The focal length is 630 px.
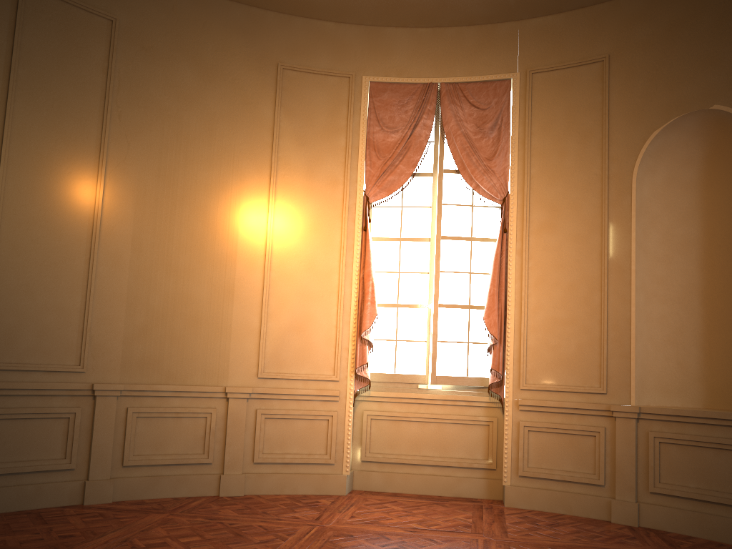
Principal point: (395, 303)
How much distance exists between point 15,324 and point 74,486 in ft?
4.10

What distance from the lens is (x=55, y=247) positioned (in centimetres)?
467

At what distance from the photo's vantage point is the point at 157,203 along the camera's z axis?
5.16 meters

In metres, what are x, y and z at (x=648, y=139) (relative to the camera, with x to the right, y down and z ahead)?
(2.01, -1.30, 5.04)

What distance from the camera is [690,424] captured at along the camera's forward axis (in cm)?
461

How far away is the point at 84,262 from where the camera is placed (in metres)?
4.80

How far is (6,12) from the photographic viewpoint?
447cm

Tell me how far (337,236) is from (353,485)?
224 cm

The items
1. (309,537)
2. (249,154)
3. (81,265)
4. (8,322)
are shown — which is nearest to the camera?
(309,537)

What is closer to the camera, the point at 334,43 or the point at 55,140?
the point at 55,140

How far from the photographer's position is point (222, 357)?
5.32 meters

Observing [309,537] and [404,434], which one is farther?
[404,434]

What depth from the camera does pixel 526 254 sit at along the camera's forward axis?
17.8ft

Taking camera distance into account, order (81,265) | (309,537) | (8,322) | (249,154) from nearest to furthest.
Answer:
(309,537) < (8,322) < (81,265) < (249,154)

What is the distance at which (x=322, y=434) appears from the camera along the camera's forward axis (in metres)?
5.48

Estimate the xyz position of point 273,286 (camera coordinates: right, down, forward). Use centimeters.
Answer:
(-106, -15, 551)

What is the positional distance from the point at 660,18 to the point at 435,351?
3.28m

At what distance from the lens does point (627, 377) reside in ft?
16.2

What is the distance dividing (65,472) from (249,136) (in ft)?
10.1

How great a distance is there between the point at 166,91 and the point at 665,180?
420 centimetres

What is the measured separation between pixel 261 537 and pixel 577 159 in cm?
384

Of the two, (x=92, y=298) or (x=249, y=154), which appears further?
(x=249, y=154)

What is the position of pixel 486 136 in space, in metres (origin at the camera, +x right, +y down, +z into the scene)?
(0.82, -1.49, 5.67)
